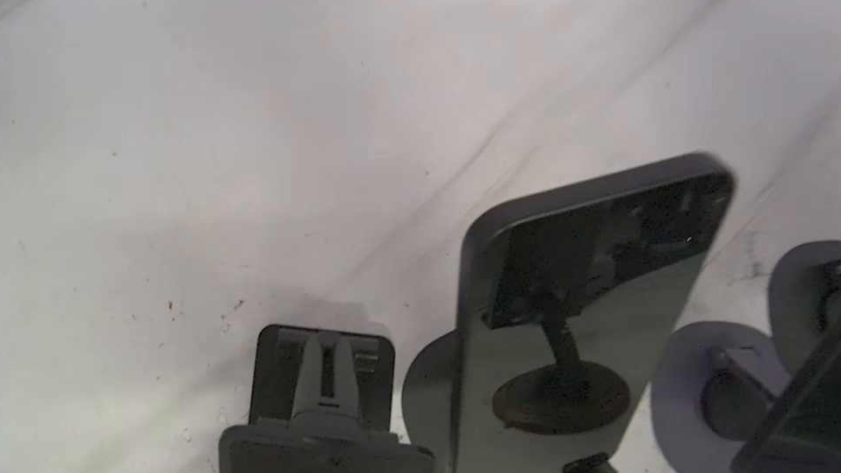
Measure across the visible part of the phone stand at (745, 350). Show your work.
True span ≈ 14.1 cm
Endpoints: (677, 471), (806, 243)
Apparent span = √((806 - 677)² + (471 - 243)²) = 262 px
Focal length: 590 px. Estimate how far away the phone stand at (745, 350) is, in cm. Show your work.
Distance from the camera = focal length × true span / apparent span = 590 × 14.1 / 262 = 31.8 cm
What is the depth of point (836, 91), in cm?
34.3
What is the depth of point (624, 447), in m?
0.304
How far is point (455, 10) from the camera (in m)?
0.339
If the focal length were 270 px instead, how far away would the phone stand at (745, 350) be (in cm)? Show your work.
Distance from the camera = focal length × true span / apparent span = 270 × 14.1 / 262 = 14.5 cm
